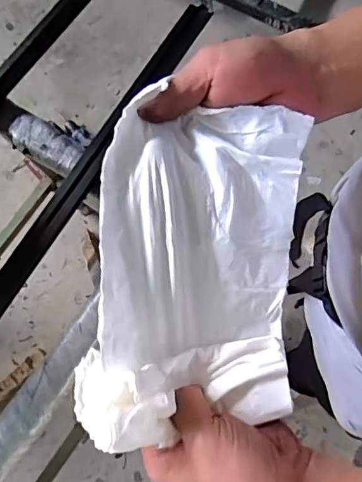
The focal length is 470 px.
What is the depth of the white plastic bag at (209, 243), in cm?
33.9
